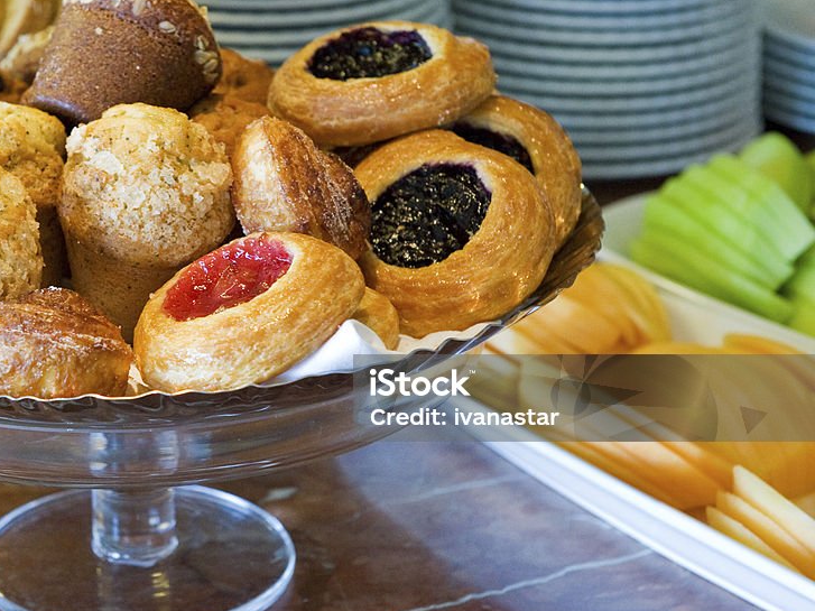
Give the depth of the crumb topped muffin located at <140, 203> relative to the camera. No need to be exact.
78 centimetres

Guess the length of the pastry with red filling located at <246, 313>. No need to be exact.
8 centimetres

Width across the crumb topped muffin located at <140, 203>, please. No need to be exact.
6 centimetres

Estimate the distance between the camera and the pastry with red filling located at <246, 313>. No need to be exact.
75 centimetres

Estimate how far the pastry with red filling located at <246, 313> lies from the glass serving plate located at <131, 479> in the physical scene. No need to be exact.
7 centimetres

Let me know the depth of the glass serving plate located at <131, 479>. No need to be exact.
77 centimetres

